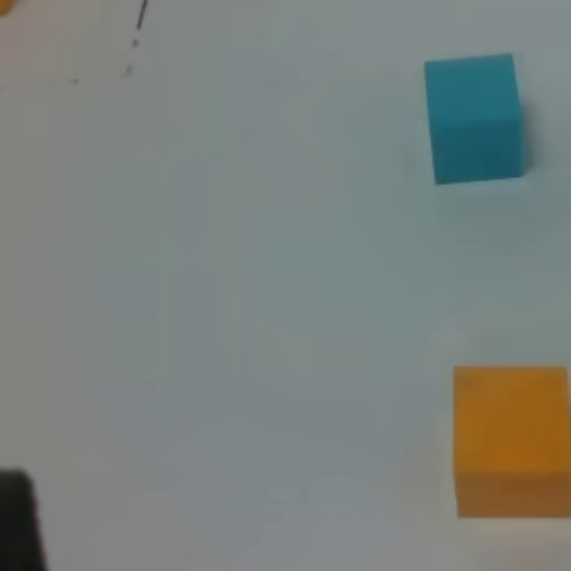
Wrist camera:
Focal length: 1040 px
the blue block located at [474, 110] distance to camera:
447 mm.
width of the blue block located at [474, 110]:
39 mm.
point-to-point distance the blue block located at [474, 110]–the orange cube located at [513, 412]:
148 mm.
